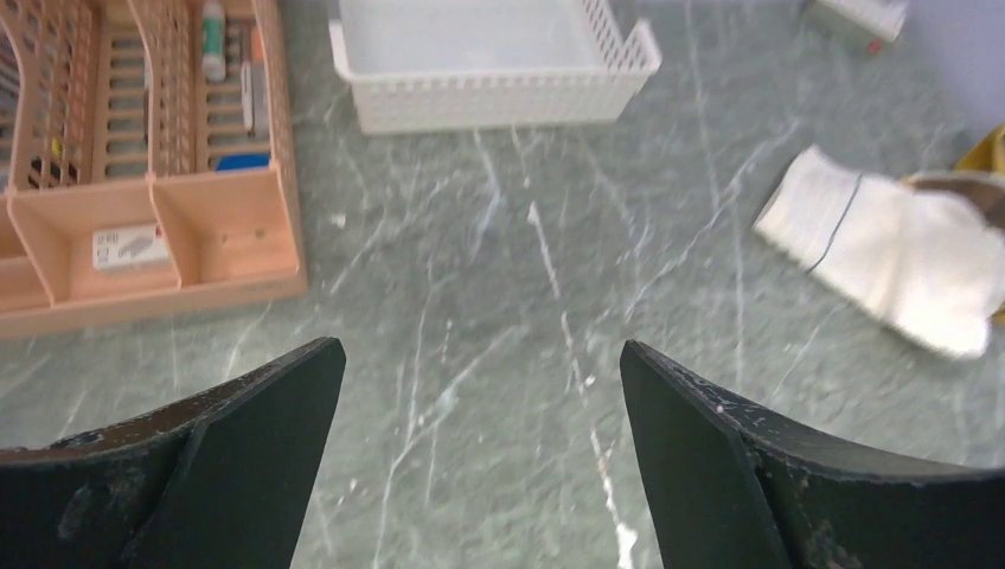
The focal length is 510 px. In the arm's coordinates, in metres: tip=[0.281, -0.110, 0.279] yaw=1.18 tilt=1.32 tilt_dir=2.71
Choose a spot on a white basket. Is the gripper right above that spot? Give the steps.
White basket: at (563, 80)
Going straight down, the gripper lands at: (435, 454)
Error right in the picture: about 0.091 m
Error up in the picture: about 0.319 m
Picture right, in the arm's axes = (cos(yaw), sin(yaw)) = (cos(1.18), sin(1.18)) = (0.381, 0.925)
Picture up, in the arm's axes = (-sin(yaw), cos(yaw)) = (-0.925, 0.381)
Move = error right * picture right + error up * picture up = 0.091 * (0.381, 0.925) + 0.319 * (-0.925, 0.381) = (-0.260, 0.206) m
New position = tip + move = (0.281, -0.110) + (-0.260, 0.206) = (0.021, 0.096) m
Length of the move = sqrt((-0.260)^2 + 0.206^2) = 0.332 m
Lined up (within 0.02 m)? 0.332 >= 0.02, so no
